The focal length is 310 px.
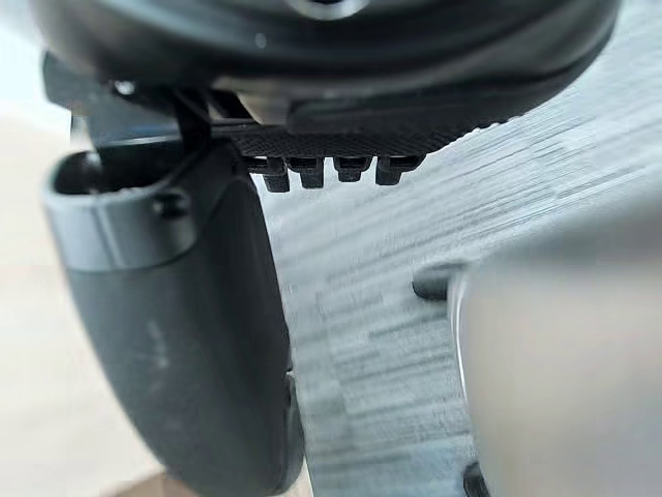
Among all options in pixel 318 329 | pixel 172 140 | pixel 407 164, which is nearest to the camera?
pixel 172 140

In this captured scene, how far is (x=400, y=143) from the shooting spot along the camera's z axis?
84 mm

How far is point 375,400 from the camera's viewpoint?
2.059 ft

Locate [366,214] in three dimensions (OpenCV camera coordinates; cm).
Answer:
(6.8, -8.2, 69.9)

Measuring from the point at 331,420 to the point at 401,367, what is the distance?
7.73 inches

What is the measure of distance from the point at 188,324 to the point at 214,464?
3.9cm

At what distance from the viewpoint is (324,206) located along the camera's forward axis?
75.2cm

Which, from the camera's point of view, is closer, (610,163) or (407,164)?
(407,164)

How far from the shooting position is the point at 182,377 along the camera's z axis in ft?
0.201

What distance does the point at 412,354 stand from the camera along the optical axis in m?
0.611

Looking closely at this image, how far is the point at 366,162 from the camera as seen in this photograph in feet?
0.368

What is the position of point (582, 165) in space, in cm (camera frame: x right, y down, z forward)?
(42.7, -14.9, 53.9)

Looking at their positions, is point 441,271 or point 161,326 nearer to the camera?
point 161,326

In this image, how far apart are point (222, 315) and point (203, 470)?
41mm

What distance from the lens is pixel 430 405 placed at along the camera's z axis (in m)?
0.583

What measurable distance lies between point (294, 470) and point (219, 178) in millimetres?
84

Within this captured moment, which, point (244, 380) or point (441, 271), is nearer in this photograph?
point (244, 380)

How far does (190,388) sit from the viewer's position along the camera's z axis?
0.205 feet

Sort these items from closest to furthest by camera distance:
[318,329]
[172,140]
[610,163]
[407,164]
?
[172,140]
[407,164]
[610,163]
[318,329]

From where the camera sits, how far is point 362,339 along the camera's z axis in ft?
2.162

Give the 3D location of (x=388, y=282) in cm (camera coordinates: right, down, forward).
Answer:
(10.9, 6.5, 65.3)

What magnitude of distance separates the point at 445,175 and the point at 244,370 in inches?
25.30

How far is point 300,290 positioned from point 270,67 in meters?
0.713
